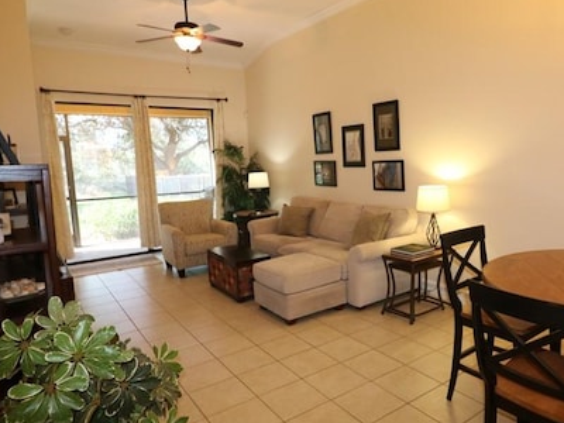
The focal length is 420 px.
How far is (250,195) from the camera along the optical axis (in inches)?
282

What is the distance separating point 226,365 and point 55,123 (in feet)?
16.0

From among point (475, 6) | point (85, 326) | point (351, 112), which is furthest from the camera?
point (351, 112)

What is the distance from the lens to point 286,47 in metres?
6.15

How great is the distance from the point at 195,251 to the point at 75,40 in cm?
344

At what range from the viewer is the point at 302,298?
3.79 m

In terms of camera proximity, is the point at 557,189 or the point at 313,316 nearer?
the point at 557,189

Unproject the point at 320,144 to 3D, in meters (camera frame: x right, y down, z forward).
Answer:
(0.55, -0.91, 5.70)

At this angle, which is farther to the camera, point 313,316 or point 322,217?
point 322,217

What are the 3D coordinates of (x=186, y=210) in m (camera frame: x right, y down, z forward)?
(-1.31, -0.01, 6.22)

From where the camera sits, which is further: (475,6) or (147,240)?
(147,240)

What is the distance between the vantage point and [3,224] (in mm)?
3032

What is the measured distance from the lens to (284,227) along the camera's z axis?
18.5 feet

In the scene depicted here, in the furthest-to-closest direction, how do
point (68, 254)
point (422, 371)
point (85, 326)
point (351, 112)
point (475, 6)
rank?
point (68, 254), point (351, 112), point (475, 6), point (422, 371), point (85, 326)

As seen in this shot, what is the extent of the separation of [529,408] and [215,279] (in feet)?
12.6

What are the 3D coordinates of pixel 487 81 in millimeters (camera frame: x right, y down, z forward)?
(1788, -1136, 3444)

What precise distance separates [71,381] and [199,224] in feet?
16.6

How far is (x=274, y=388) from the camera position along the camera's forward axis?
9.18ft

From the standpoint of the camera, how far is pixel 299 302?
3780 millimetres

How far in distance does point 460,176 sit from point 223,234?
3.32m

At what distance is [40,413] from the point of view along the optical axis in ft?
3.94

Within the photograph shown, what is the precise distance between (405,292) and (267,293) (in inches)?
55.4

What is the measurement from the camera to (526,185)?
3220mm
